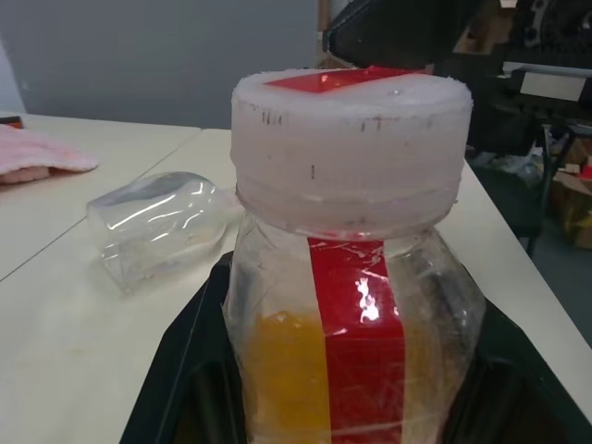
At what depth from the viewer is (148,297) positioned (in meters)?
0.239

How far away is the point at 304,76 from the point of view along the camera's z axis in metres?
0.065

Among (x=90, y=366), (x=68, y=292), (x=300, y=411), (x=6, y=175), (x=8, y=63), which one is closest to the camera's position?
(x=300, y=411)

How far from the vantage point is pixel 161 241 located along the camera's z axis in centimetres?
24.6

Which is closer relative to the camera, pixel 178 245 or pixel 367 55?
pixel 367 55

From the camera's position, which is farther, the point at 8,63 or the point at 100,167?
the point at 8,63

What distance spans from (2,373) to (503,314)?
232 millimetres

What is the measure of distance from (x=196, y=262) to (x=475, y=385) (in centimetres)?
23.2

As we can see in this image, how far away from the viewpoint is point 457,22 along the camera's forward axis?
0.339 ft

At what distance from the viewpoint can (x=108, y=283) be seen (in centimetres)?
25.0

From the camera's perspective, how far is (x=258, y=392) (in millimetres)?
62

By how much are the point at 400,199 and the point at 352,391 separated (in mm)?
32

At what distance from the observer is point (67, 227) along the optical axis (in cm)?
31.2

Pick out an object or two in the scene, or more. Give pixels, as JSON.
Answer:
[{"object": "glass", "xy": [158, 227]}]

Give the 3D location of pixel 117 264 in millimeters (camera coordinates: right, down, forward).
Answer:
(-116, 26, 236)

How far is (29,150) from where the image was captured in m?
0.411

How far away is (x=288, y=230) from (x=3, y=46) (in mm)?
869

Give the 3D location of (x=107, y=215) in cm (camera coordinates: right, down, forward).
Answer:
(-11.9, -0.5, 22.8)
